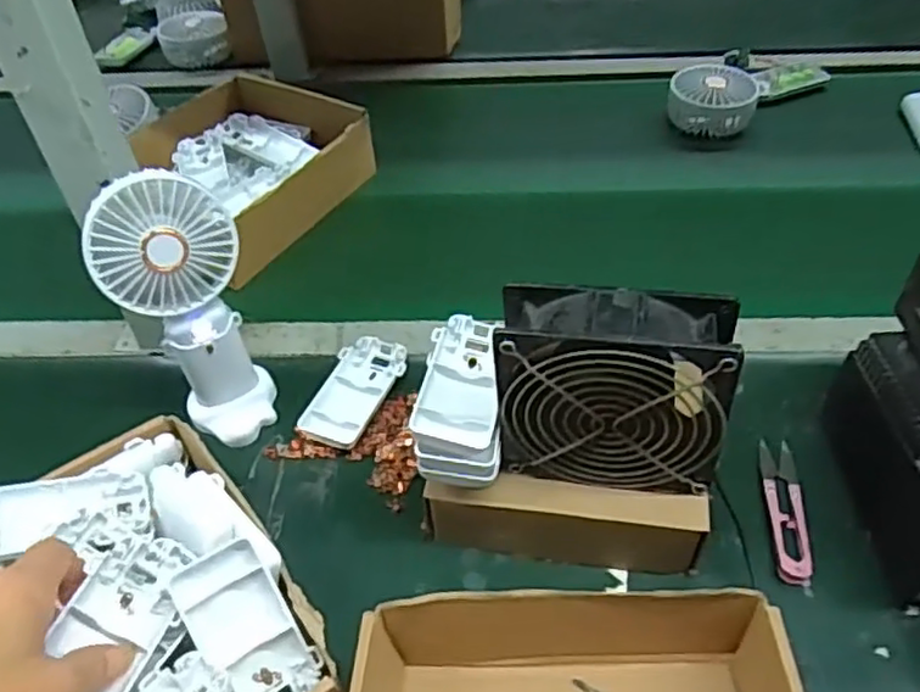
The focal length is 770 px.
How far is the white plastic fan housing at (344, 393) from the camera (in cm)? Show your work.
Edge pixels: (385, 341), (323, 443)
Real size ~ 8.8 cm
Apparent size = sqrt((385 - 323)**2 + (443 - 341)**2) = 119 px
Depth = focal length * real size / apparent size = 770 * 8.8 / 119 = 56.9 cm
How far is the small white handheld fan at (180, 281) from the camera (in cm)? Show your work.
Edge pixels: (108, 183), (276, 422)
Real size ~ 19.1 cm
Apparent size = sqrt((276 - 108)**2 + (422 - 183)**2) = 292 px
Depth = focal length * real size / apparent size = 770 * 19.1 / 292 = 50.4 cm
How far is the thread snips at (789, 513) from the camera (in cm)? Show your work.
Edge pixels: (781, 441), (806, 586)
Real size ~ 9.4 cm
Apparent size = sqrt((806 - 781)**2 + (586 - 441)**2) = 147 px
Depth = focal length * real size / apparent size = 770 * 9.4 / 147 = 49.2 cm
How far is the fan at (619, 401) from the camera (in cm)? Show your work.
Edge pixels: (495, 368), (742, 368)
Real size ~ 13.4 cm
Apparent size = 742 - 495 = 247 px
Depth = focal length * real size / apparent size = 770 * 13.4 / 247 = 41.8 cm
